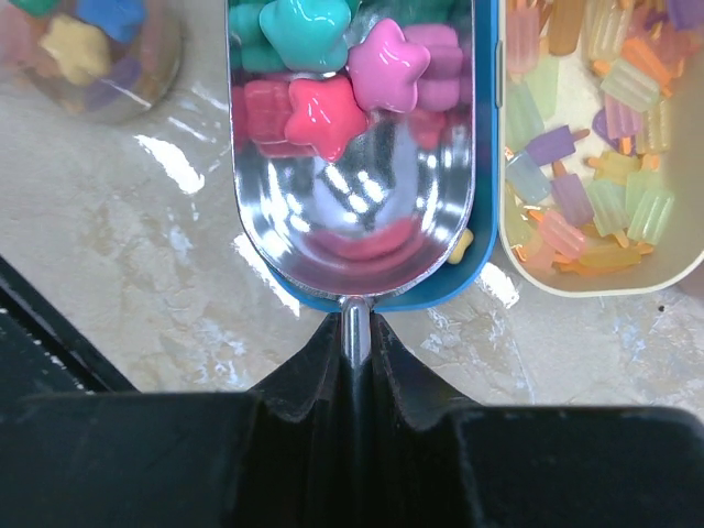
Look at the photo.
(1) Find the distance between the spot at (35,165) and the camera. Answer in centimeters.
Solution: 21.0
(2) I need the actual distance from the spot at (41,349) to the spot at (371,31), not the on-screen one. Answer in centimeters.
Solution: 22.7
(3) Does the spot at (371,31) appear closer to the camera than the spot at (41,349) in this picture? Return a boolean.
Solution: True
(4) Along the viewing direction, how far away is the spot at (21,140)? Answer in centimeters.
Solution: 20.7
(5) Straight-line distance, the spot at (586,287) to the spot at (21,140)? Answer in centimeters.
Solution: 27.6
